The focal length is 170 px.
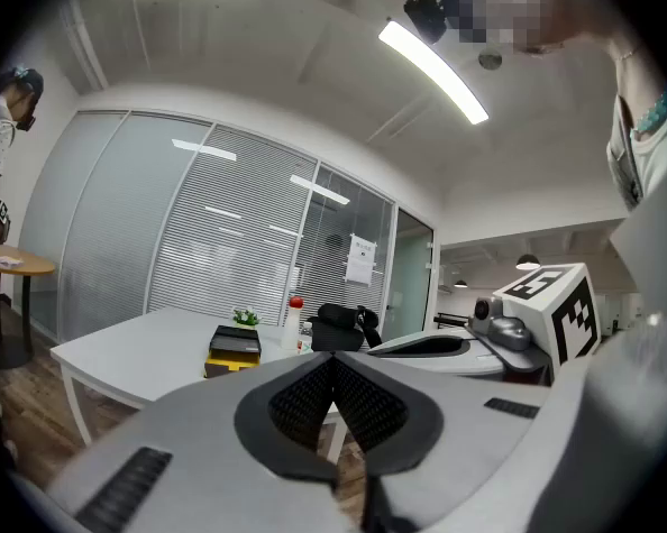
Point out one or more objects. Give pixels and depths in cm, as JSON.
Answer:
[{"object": "box", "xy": [234, 346], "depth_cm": 59.2}]

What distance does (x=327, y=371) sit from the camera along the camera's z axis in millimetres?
96

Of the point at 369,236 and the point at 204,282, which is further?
the point at 369,236

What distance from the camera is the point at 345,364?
0.309 feet

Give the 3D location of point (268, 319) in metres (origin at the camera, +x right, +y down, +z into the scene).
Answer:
(-0.535, 0.440, 1.323)

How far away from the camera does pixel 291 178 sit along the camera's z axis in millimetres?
1477

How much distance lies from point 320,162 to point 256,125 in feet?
2.551

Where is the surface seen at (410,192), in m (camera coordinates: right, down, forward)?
(1.096, -1.058, 2.180)

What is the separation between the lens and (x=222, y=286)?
1.185 m

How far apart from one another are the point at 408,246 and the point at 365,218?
32.19 inches

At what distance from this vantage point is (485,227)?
1.894 metres

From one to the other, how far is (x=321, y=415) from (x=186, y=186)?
68.16 inches

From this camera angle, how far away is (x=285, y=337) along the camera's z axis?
0.883m

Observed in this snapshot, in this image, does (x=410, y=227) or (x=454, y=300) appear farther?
(x=454, y=300)

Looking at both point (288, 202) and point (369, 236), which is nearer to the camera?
point (288, 202)

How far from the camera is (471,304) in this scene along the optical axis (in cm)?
384.6

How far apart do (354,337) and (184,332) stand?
967mm

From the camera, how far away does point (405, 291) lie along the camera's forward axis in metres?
2.131
